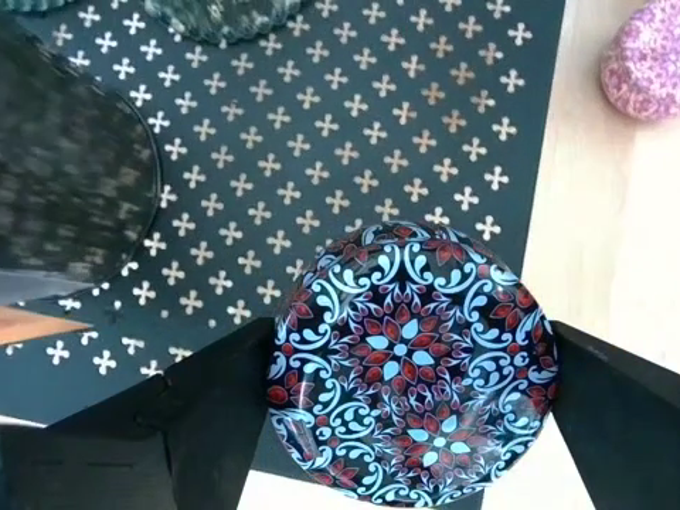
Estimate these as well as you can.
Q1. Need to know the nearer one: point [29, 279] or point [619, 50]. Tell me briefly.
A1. In the depth comparison of point [29, 279] and point [619, 50], the closer one is point [29, 279].

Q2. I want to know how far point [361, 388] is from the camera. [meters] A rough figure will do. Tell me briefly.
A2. Point [361, 388] has a depth from the camera of 0.09 metres.

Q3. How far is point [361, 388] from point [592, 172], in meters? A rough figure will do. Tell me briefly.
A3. Going straight from point [361, 388] to point [592, 172] covers 0.24 metres.

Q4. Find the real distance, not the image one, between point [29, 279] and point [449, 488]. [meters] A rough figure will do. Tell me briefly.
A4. The segment joining point [29, 279] and point [449, 488] has a length of 0.10 metres.

